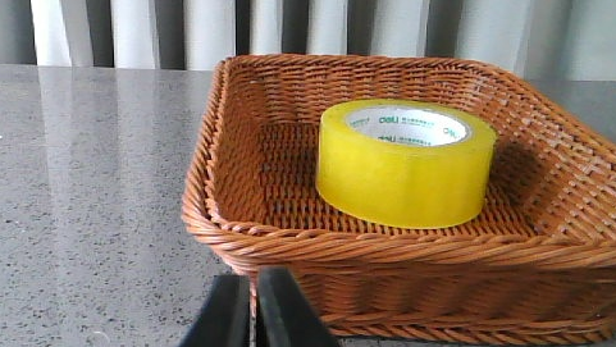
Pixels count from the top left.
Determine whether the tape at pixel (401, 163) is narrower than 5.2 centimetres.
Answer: No
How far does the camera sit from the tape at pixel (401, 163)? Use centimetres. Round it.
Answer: 36
